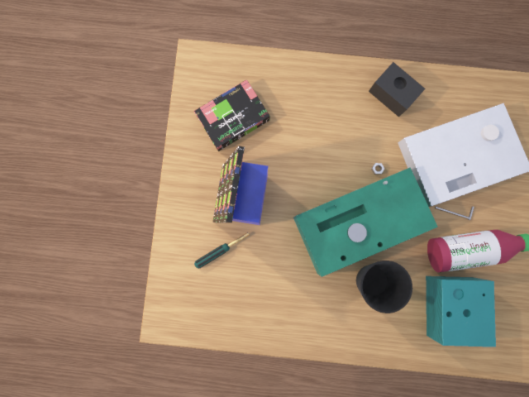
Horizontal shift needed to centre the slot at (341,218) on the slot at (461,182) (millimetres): 223
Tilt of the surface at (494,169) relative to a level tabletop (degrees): 0
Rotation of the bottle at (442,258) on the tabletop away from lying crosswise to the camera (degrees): 8
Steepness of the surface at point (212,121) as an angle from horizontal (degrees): 0
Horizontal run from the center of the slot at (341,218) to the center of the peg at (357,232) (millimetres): 34
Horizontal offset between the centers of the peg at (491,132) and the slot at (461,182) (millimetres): 102
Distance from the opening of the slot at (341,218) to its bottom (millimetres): 19
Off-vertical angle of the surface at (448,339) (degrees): 90
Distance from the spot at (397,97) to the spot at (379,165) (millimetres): 122
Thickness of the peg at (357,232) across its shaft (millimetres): 31
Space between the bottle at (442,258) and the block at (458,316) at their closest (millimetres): 9
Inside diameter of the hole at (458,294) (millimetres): 18
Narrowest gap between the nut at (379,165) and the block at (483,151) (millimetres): 44
